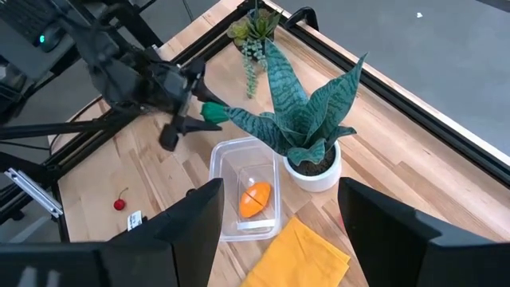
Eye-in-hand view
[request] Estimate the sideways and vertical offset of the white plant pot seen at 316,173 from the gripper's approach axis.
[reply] 7.9 cm right, 13.3 cm down.
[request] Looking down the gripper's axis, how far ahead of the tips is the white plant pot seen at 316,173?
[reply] ~27.5 cm.
